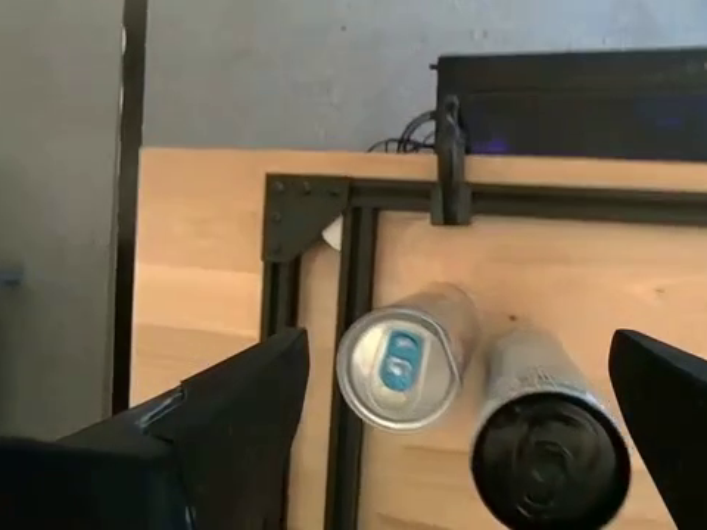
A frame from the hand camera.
### What's the distance to the point at [576, 214] from the camera position?
28.5cm

### How far is the point at [370, 305] from me, looking through this camera?
32.9cm

### What's the spatial distance between the point at [370, 305] and the point at [259, 180]?
12.2cm

### Is the point at [448, 175] nearer to the camera than the point at [259, 180], or the other way round?
The point at [448, 175]

### So how far away from us is the point at [109, 221] in this picture?
138.8cm

